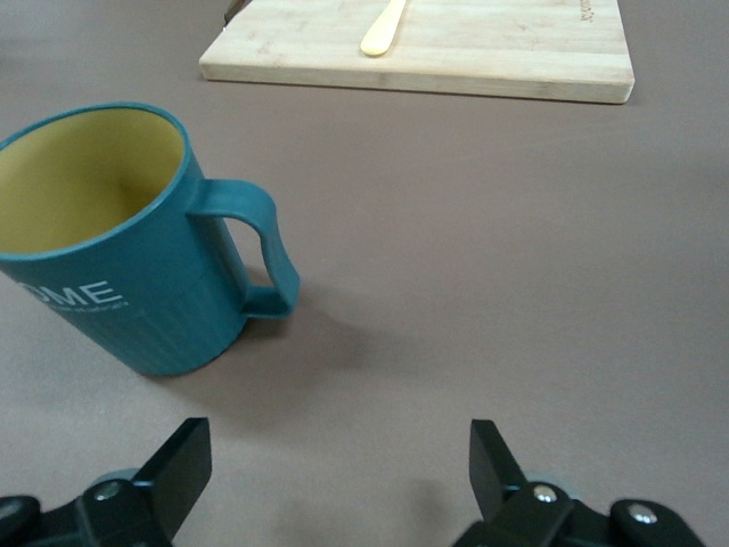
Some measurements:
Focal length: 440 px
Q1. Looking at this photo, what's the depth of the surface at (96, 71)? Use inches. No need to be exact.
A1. 15 in.

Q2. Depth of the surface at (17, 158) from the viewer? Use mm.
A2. 176 mm.

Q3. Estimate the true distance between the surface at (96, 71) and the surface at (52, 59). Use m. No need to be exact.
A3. 0.06 m.

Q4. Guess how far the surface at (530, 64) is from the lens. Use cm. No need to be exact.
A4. 32 cm.

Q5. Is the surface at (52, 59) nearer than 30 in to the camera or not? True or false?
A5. True.

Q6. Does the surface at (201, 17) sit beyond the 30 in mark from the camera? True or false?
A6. False.

